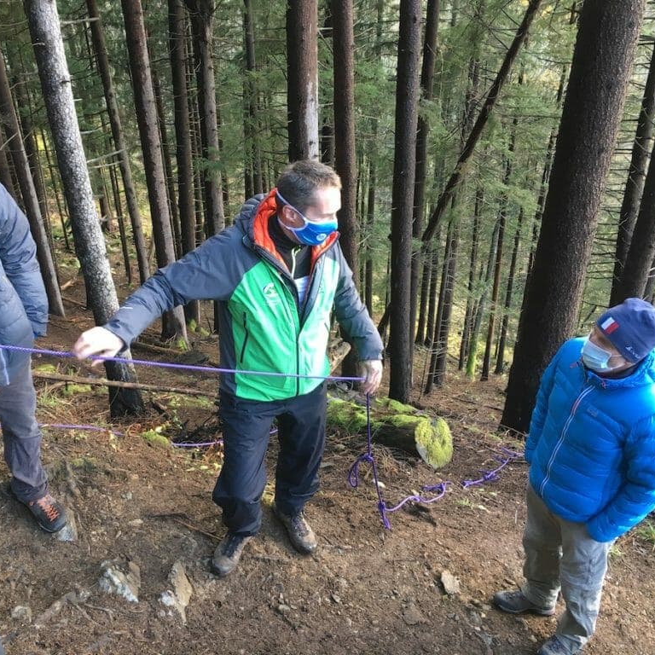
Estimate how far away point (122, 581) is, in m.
3.287
